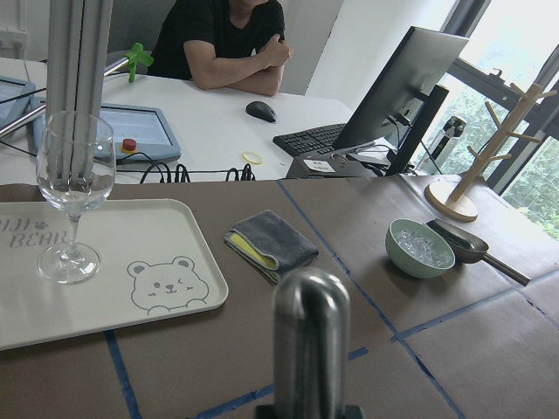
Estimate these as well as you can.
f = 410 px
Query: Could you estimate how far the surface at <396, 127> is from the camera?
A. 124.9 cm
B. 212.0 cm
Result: A.
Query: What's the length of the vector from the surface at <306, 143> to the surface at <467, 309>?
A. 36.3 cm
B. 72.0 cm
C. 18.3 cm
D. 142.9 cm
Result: B.
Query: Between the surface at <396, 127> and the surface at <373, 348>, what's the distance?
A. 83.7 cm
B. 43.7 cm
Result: A.
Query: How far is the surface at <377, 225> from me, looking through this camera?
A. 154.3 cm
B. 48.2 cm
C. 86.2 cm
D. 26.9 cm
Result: C.
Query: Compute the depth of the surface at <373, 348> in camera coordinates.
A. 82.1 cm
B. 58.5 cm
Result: B.
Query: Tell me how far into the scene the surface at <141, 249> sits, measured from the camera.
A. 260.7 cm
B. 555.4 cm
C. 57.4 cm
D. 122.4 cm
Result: C.
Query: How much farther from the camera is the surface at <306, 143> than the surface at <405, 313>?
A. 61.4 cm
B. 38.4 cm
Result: A.
